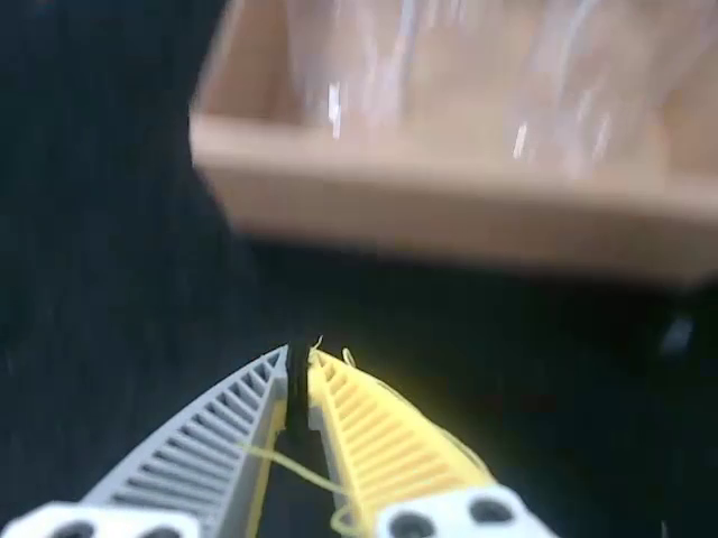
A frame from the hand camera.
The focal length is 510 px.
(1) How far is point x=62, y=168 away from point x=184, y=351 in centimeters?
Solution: 9.4
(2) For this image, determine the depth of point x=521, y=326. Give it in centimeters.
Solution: 17.2
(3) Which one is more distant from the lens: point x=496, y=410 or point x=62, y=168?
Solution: point x=62, y=168
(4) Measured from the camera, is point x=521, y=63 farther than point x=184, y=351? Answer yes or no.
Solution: yes
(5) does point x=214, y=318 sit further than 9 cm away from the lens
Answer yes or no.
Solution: yes
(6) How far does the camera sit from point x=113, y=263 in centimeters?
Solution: 18.8
